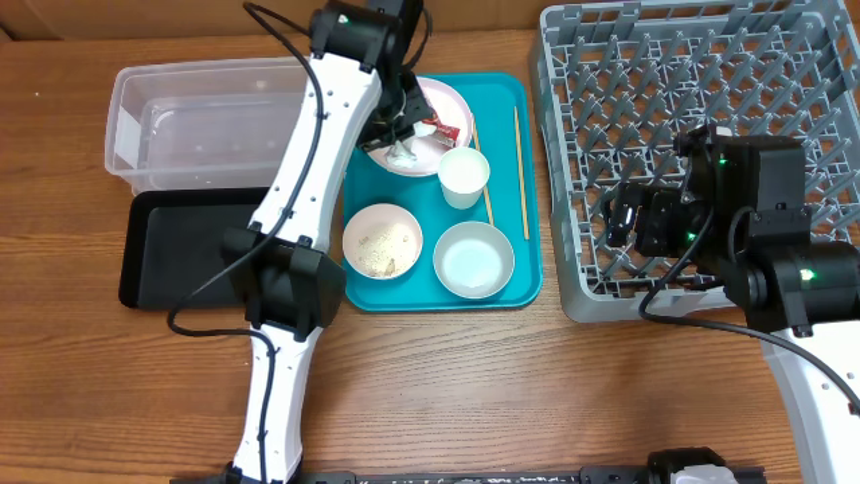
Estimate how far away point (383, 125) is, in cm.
73.0
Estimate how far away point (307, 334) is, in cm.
58.8
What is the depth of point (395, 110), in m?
0.71
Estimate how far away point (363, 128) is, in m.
0.74
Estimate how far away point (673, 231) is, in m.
0.59
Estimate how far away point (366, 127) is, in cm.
74.3
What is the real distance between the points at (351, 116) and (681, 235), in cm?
32.7
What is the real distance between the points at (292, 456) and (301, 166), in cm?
33.6
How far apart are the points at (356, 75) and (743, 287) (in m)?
0.36
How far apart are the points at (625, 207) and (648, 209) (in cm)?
2.4
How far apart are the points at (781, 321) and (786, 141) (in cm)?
14.8
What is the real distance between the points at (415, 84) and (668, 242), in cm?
34.9
